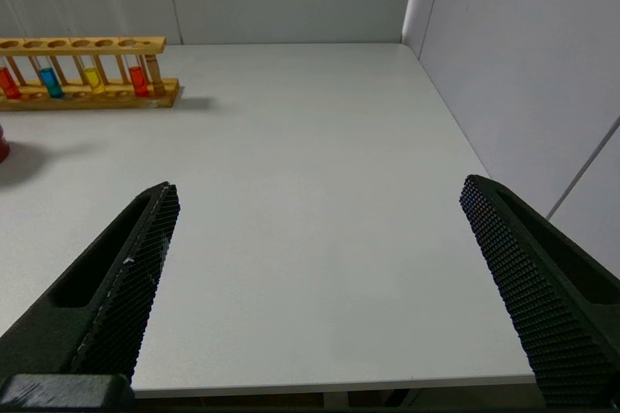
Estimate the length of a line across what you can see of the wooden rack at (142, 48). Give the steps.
True size ≈ 9.0 cm
Edge pixels: (74, 39), (76, 108)
Apparent size = √((76 − 74)² + (108 − 39)²) = 69 px
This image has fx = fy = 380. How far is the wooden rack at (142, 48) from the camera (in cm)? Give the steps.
Depth = focal length × true size / apparent size = 380 × 9.0 / 69 = 49.6 cm
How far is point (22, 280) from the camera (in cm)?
33.5
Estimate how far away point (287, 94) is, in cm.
56.6
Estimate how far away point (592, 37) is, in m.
0.289
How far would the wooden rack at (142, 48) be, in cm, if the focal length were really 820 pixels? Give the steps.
Depth = focal length × true size / apparent size = 820 × 9.0 / 69 = 107.0 cm
